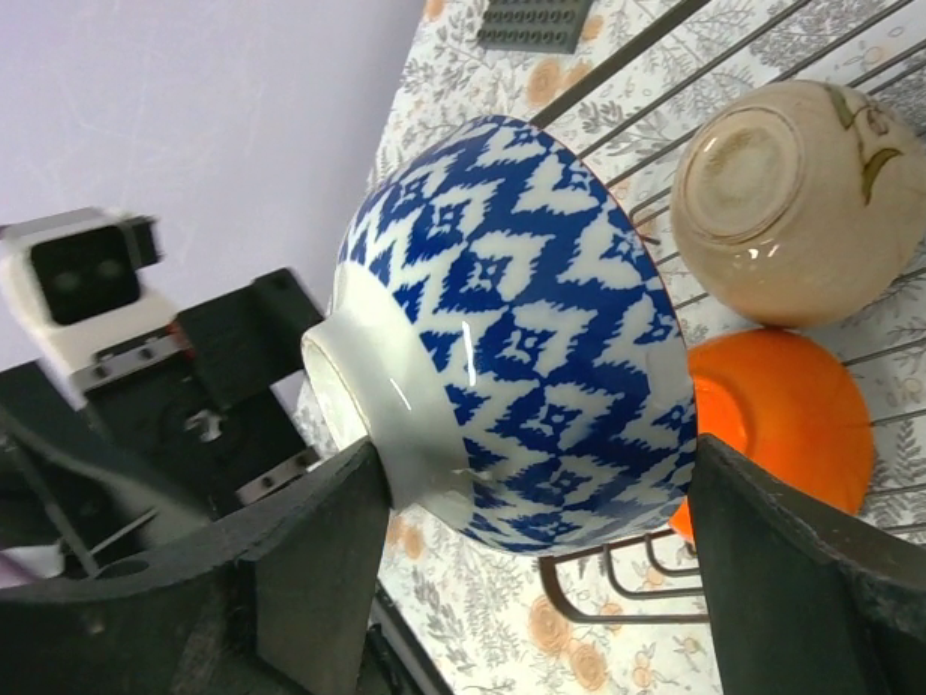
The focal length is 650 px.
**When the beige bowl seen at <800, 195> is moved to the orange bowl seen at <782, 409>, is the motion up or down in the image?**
Down.

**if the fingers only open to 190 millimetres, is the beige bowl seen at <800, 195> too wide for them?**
No.

